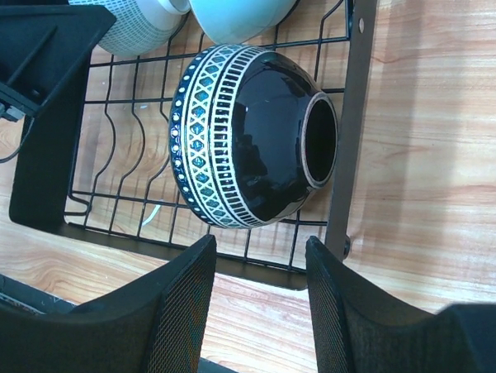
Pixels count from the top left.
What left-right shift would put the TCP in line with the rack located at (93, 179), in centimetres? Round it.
Left by 19 centimetres.
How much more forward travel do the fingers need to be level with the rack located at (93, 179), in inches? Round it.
Around 7 inches.
